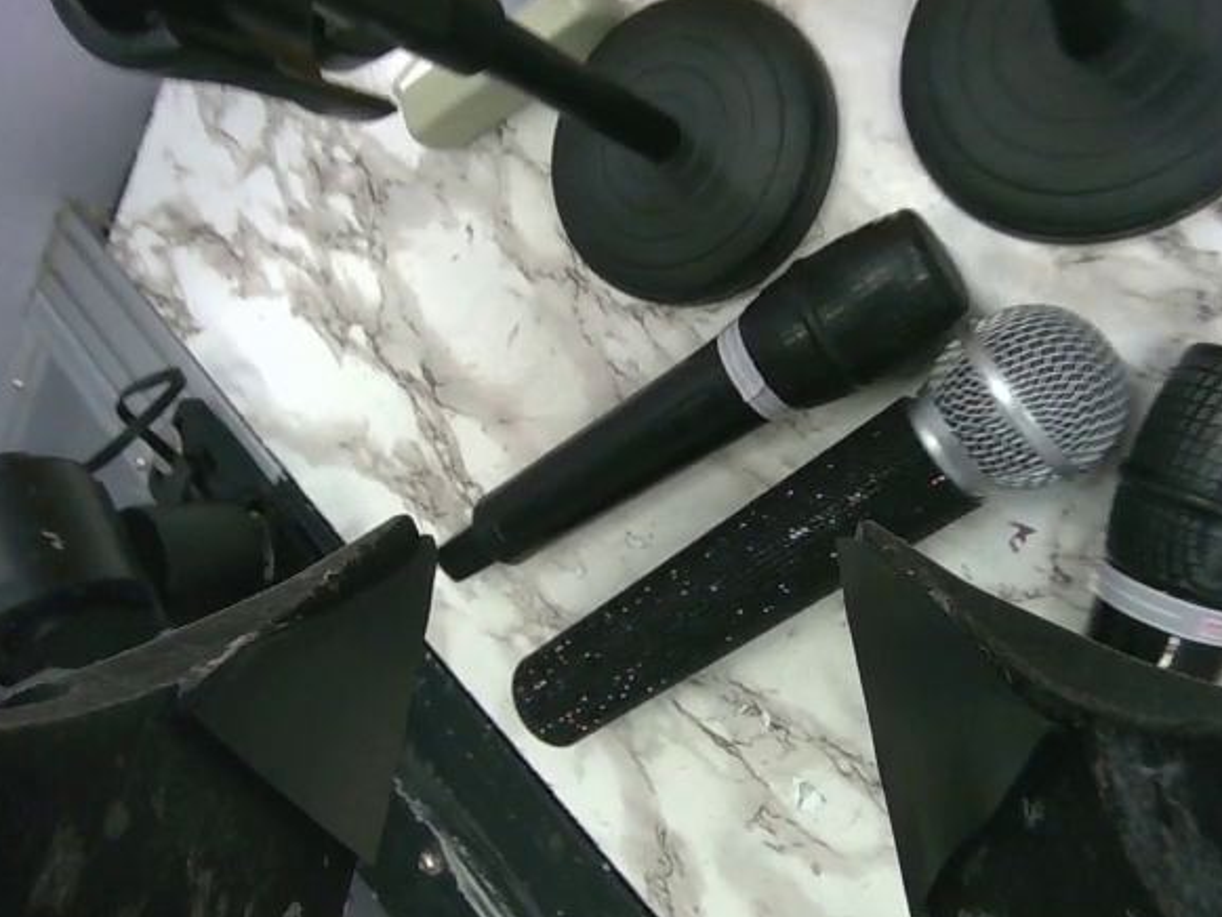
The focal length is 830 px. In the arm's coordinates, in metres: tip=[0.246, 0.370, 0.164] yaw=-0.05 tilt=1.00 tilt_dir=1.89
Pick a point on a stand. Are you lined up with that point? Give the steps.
Stand: at (1101, 74)
Spot straight below the gripper: (831, 509)
Error right in the picture ≈ 0.075 m
Error up in the picture ≈ 0.120 m
Picture right, in the arm's axes = (cos(yaw), sin(yaw)) = (cos(-0.05), sin(-0.05)) = (0.999, -0.050)
Picture up, in the arm's axes = (-sin(yaw), cos(yaw)) = (0.050, 0.999)
Move = error right · picture right + error up · picture up = 0.075 · (0.999, -0.050) + 0.120 · (0.050, 0.999) = (0.081, 0.116) m
Goal = tip + move = (0.246, 0.370) + (0.081, 0.116) = (0.327, 0.486) m
Length of the move = √(0.081² + 0.116²) = 0.141 m
Lined up (within 0.02 m)? 0.141 ≥ 0.02, so no
